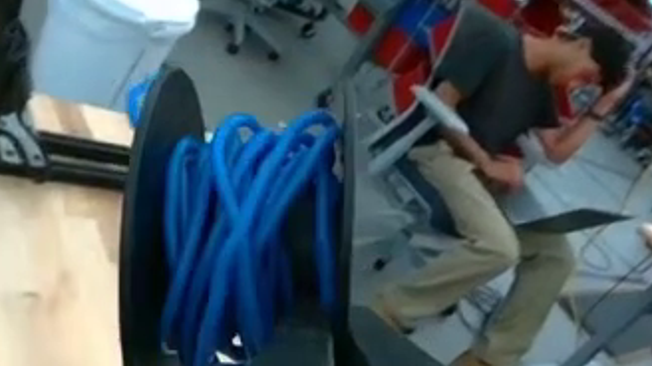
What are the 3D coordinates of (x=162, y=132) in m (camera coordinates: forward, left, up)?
(0.119, 0.031, 0.009)

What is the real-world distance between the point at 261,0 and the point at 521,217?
7.179ft

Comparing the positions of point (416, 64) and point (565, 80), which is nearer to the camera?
point (565, 80)

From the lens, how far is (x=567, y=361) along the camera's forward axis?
2.849 meters

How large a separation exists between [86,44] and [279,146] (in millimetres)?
1845

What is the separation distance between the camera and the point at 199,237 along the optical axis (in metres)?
0.112

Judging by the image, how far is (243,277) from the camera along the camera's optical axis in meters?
0.109

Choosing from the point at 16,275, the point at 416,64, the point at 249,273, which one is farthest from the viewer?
the point at 416,64

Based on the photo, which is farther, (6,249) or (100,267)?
(100,267)

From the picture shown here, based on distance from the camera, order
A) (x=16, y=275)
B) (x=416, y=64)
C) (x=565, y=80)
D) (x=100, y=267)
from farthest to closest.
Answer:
(x=416, y=64), (x=565, y=80), (x=100, y=267), (x=16, y=275)

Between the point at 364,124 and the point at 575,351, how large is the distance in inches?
62.03

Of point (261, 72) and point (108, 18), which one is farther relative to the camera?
point (261, 72)

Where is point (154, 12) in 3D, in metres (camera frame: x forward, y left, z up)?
(1.781, 0.482, 0.471)

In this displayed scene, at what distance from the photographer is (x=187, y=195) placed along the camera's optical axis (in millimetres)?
118

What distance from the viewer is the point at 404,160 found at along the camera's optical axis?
2.339m

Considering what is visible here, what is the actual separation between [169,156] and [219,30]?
12.651 feet

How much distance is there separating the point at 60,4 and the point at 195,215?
185.4 cm

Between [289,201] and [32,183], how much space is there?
0.669 m

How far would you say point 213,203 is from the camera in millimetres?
114

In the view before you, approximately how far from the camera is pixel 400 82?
11.562ft

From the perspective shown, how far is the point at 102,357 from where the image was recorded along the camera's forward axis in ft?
1.862

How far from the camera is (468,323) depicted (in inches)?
106.40

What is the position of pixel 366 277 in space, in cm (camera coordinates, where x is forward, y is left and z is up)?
(254.5, -15.4, -37.4)
